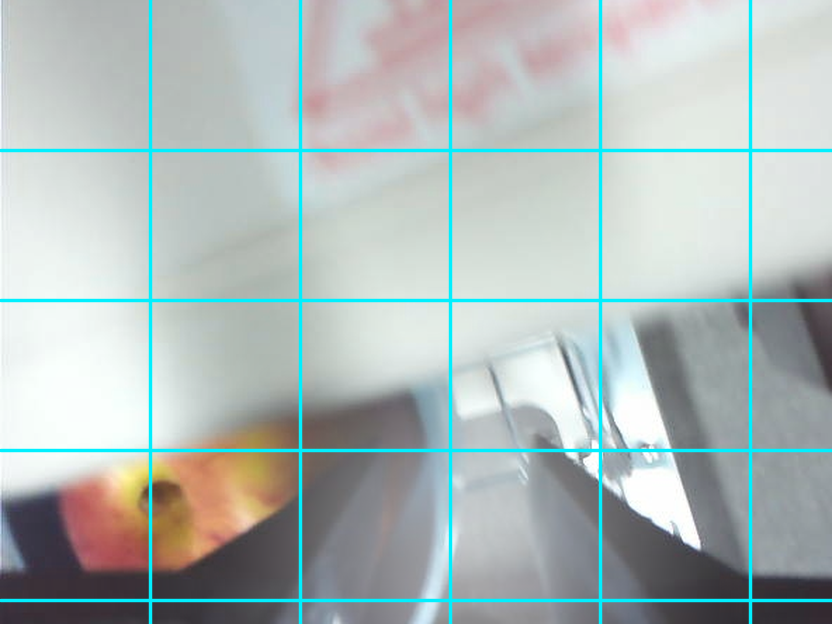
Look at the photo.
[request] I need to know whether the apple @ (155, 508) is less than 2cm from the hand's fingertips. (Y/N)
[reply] N
